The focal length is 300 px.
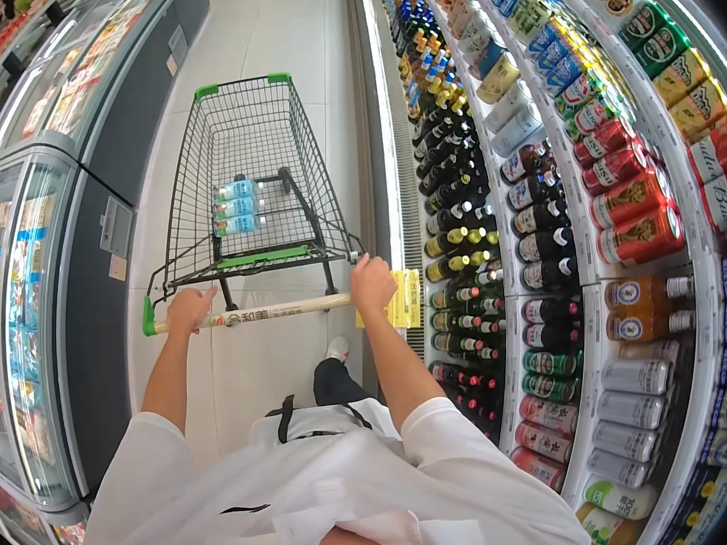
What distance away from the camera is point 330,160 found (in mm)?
1640

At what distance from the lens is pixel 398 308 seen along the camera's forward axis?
111.1cm

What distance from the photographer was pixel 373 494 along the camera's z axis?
9.26 inches

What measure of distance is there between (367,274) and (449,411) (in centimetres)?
33.7

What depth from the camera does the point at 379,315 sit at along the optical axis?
0.516m

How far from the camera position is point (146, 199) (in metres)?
1.394

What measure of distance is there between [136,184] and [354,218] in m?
1.317

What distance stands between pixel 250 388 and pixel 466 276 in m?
1.151

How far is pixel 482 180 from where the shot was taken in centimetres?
101.9

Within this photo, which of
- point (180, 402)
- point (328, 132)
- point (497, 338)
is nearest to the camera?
point (180, 402)

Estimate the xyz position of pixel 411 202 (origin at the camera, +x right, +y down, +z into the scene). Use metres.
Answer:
(0.198, -0.283, 1.191)

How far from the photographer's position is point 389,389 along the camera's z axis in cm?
40.0

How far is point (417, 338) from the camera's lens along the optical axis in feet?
3.655

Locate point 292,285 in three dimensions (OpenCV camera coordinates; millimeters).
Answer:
(-348, 65, 1446)

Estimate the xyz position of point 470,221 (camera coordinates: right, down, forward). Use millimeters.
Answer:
(380, -179, 1000)

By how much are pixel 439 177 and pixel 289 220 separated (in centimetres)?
58.8

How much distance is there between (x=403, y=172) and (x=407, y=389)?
102.8 centimetres

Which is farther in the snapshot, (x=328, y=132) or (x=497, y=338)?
(x=328, y=132)

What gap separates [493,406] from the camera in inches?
35.69

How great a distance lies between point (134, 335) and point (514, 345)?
1.696 meters

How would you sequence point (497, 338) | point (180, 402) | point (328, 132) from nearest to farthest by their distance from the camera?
point (180, 402) → point (497, 338) → point (328, 132)

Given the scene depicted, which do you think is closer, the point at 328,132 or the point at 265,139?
the point at 265,139
